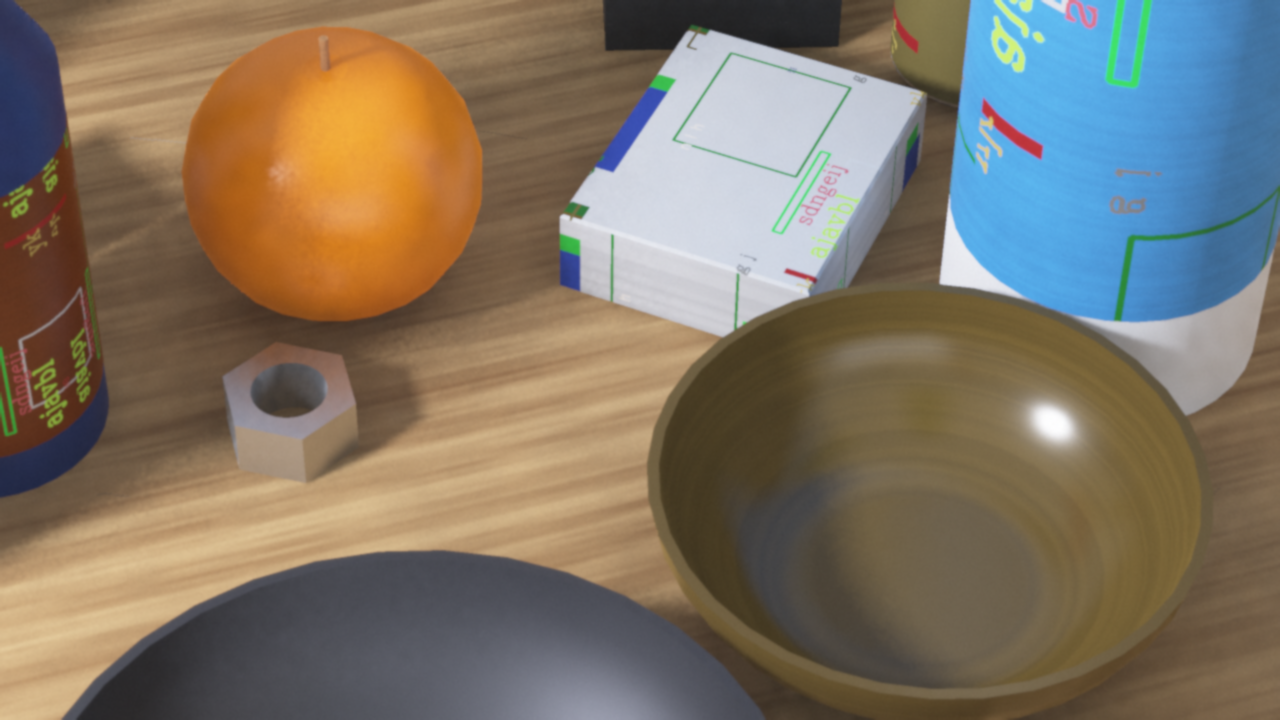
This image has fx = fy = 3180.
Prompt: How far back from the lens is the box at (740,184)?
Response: Close to 879 millimetres.

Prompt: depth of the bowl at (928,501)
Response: Depth: 828 millimetres.

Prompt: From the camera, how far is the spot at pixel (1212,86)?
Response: It's roughly 770 millimetres from the lens.

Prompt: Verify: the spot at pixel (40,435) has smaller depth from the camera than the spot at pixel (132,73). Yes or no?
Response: yes

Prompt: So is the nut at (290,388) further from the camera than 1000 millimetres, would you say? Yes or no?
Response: no

